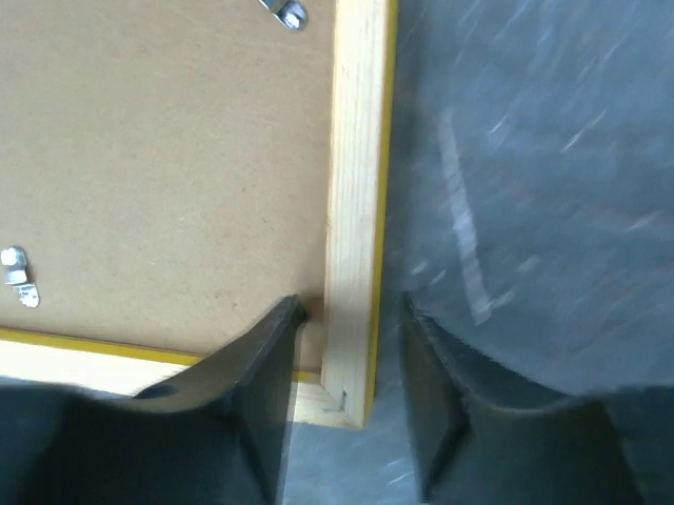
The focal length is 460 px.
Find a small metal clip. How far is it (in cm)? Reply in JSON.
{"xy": [13, 257], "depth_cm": 17.3}
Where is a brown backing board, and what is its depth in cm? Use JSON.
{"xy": [121, 121], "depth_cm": 15.4}
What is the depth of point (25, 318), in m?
0.178
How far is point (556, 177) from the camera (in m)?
0.140
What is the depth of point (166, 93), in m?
0.150
